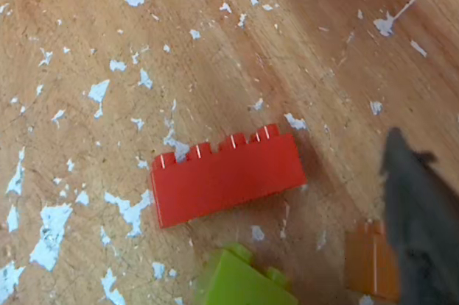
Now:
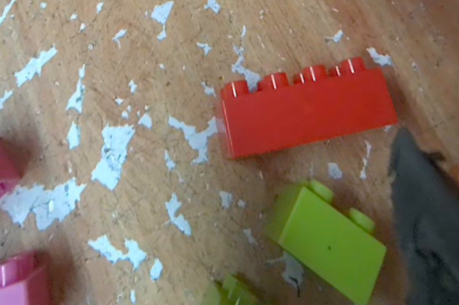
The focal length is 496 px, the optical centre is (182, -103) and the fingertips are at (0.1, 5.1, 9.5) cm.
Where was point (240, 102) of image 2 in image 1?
[169, 173]
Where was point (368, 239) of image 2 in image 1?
[282, 293]
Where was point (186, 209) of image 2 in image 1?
[120, 283]
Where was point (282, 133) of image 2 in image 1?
[208, 200]
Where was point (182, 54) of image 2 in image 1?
[117, 131]
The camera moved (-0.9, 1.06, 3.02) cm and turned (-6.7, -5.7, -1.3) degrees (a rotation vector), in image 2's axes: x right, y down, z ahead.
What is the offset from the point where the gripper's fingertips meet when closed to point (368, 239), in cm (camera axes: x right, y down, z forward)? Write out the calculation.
Match in image 1: (282, 293)
Lens distortion: small
Without the rotation = (282, 293) rotated by (6.7, 5.7, 1.3) degrees = (316, 216)
Parallax in x = 316 - 368 = -52 px
Pixels from centre = 316 - 182 = 134 px
Depth = (focal length * move right - pixels from centre * move ahead) / parallax = (496 * (-0.9) - 134 * 3.02) / (-52) = (-446.4 - 404.68) / (-52) = -851.08 / (-52) = 16.4 cm
Right of the camera ≈ 6.2 cm
Down from the camera ≈ 10.6 cm
Offset = (right, down, depth) - fingertips = (6.2, 10.6, 16.4) - (0.1, 5.1, 9.5) = (6.1, 5.5, 6.9) cm
Between the fingers? no
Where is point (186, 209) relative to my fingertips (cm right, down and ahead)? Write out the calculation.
Match in image 1: (120, 283)
Lens distortion: small
Without the rotation = (120, 283) rotated by (6.7, 5.7, 1.3) degrees = (165, 194)
Parallax in x = 165 - 186 = -21 px
Pixels from centre = 165 - 182 = -17 px
Depth = (focal length * move right - pixels from centre * move ahead) / parallax = (496 * (-0.9) - (-17) * 3.02) / (-21) = (-446.4 - (-51.34)) / (-21) = -395.06 / (-21) = 18.8 cm
Right of the camera ≈ 0.1 cm
Down from the camera ≈ 11.1 cm
Offset = (right, down, depth) - fingertips = (0.1, 11.1, 18.8) - (0.1, 5.1, 9.5) = (0.0, 6.0, 9.3) cm
Between the fingers? no
